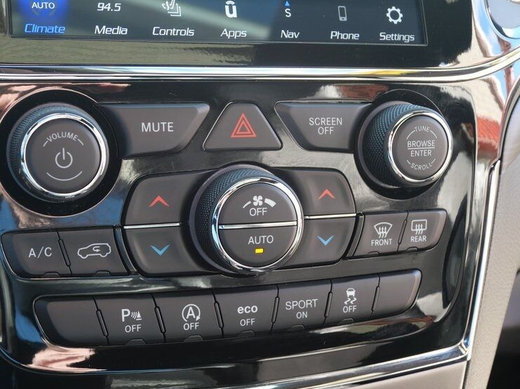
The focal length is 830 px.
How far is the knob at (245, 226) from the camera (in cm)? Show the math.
Edge pixels: (188, 219), (303, 219)
Actual span ≈ 4.5 cm
Apparent span = 303 − 188 = 115 px
Depth = focal length × actual span / apparent span = 830 × 4.5 / 115 = 32.5 cm
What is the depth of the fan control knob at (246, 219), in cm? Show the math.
Edge pixels: (187, 223), (303, 223)
Actual span ≈ 4.6 cm
Apparent span = 303 − 187 = 116 px
Depth = focal length × actual span / apparent span = 830 × 4.6 / 116 = 32.9 cm
